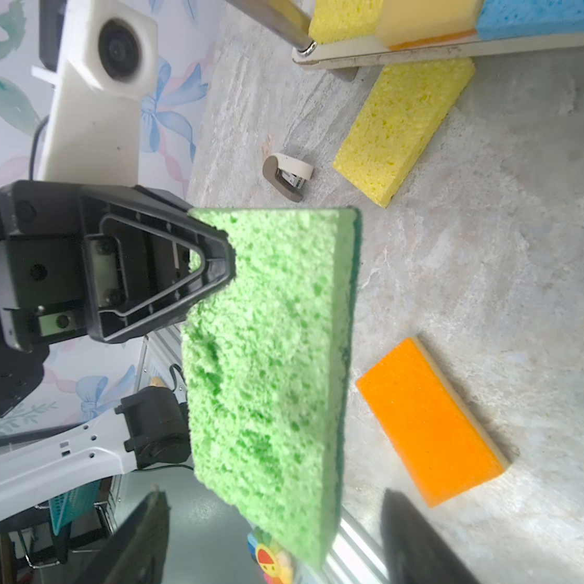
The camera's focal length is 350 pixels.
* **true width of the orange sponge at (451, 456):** 70 mm.
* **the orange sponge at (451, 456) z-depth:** 278 mm.
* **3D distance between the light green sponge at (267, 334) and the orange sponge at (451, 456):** 237 mm.
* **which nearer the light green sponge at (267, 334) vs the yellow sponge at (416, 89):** The light green sponge.
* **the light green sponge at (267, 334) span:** 115 mm.
